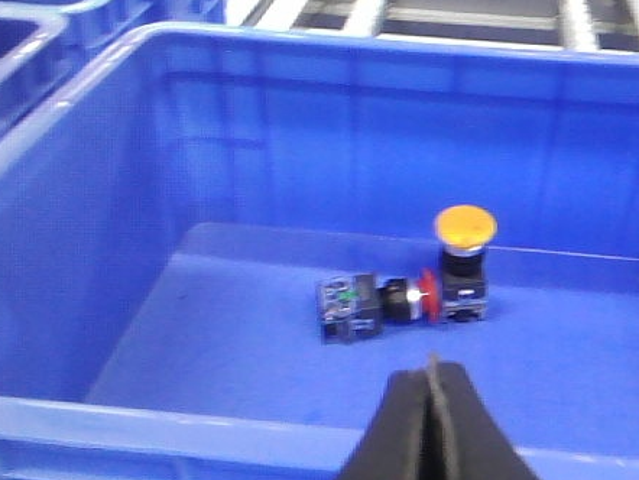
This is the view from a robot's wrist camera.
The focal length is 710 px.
Input: To pick up the yellow button, how wide is it across (m)? Roughly is fine.
Output: 0.04
Input: Depth estimate for the yellow button, please. Report lengths in m. Roughly is fine.
Output: 0.44
